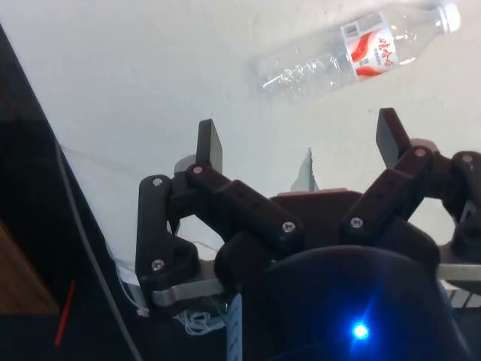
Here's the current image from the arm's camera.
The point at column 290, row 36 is 0.0 inches above the tabletop.
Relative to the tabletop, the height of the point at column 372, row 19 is 1.2 inches.
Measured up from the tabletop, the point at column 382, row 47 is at 2.5 inches.
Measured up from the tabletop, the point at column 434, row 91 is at 0.0 inches.
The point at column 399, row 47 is 2.5 inches above the tabletop.
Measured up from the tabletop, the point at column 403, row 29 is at 2.1 inches.
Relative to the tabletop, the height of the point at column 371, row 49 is 2.5 inches.
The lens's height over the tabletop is 20.4 inches.
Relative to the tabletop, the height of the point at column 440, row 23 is 1.8 inches.
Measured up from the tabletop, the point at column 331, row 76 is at 2.3 inches.
